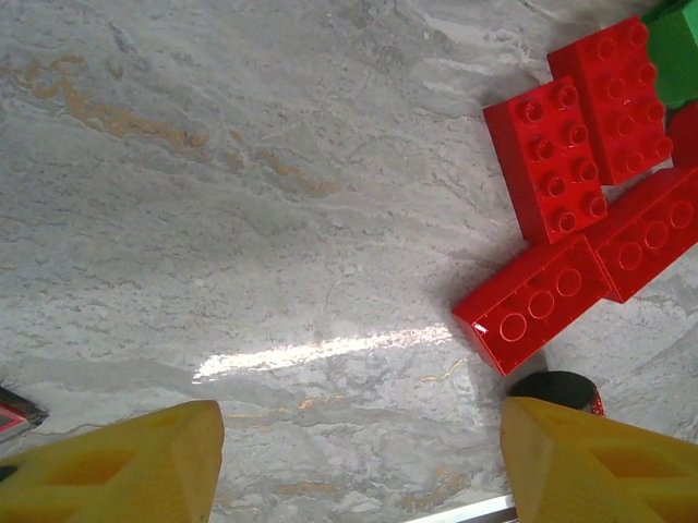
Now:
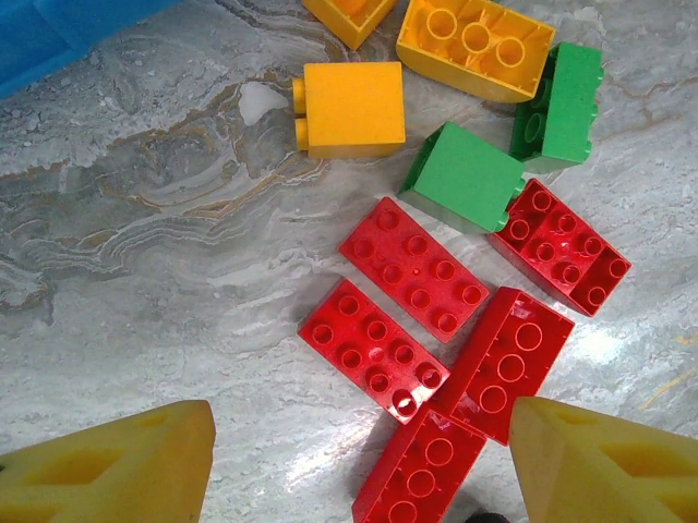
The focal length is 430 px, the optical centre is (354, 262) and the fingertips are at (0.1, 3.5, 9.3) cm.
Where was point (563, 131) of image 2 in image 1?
out of view
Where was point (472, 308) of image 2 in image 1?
[657, 161]
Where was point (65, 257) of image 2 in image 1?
out of view
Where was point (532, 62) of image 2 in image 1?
out of view
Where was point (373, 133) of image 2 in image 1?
out of view
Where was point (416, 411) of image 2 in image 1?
[573, 230]
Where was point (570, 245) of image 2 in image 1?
out of view
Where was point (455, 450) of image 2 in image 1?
[581, 287]
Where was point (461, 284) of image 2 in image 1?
[658, 135]
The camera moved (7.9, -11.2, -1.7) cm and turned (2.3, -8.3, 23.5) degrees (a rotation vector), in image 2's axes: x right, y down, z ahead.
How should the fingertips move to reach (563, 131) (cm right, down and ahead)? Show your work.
Match in image 1: out of view, so can't triangulate
Estimated depth ≈ 17.6 cm
Right of the camera ≈ 8.7 cm
Down from the camera ≈ -5.4 cm
Offset = (right, down, depth) - fingertips = (8.7, -5.4, 17.6) - (0.1, 3.5, 9.3) = (8.6, -8.9, 8.3) cm
If I closed now, would that point be between the fingertips? no
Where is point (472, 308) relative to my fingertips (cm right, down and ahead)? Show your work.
Match in image 1: (657, 161)
Lens distortion: small
With the camera's turn undone = (657, 161) rotated by (-2.3, 8.3, -23.5) degrees = (682, 32)
Parallax in y = 32 - 308 = -276 px
Pixels from centre = 32 - 262 = -230 px
Depth = (focal length · move down - pixels from centre · move ahead) / parallax = (430 · (-11.2) - (-230) · (-1.7)) / (-276) = (-4816 - 391) / (-276) = -5207 / (-276) = 18.9 cm
Right of the camera = (x - centre x) · depth / focal length = (472 - 354) · 18.9 / 430 = 5.2 cm
Down from the camera = (y - centre y) · depth / focal length = (308 - 262) · 18.9 / 430 = 2.0 cm
Offset = (right, down, depth) - fingertips = (5.2, 2.0, 18.9) - (0.1, 3.5, 9.3) = (5.1, -1.5, 9.6) cm
If I closed now, would that point be between the fingertips? no
